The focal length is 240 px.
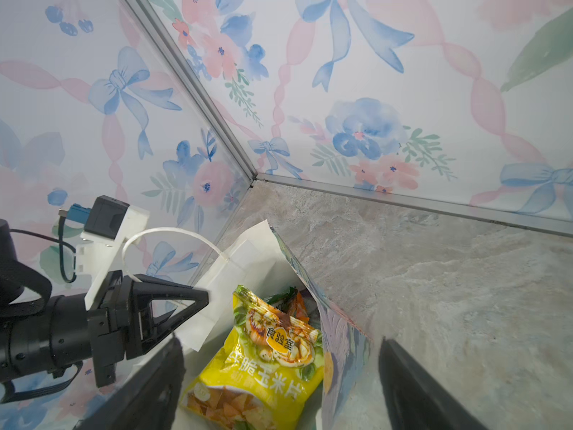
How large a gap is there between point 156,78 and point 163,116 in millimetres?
77

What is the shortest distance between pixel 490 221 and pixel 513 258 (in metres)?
0.07

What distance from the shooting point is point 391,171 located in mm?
518

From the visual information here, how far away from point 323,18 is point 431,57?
6.35 inches

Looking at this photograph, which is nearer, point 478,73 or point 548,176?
point 478,73

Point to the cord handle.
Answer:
[164,232]

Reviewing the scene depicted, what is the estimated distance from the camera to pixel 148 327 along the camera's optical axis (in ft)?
0.80

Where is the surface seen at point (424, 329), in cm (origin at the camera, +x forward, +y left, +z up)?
(38.8, -22.0, -17.1)

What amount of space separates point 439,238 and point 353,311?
8.12 inches

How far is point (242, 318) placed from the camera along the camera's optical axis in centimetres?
25.5

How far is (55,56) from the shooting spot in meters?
0.41

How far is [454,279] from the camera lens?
41.0 cm

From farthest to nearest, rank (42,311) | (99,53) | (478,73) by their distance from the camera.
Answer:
(99,53) → (478,73) → (42,311)

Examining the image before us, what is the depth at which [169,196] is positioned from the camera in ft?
2.02

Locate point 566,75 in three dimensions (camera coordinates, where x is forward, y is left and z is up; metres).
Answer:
(0.284, -0.320, 0.149)

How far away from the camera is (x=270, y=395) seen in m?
0.24

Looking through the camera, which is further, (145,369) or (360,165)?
(360,165)

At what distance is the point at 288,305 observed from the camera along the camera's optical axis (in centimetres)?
37.1
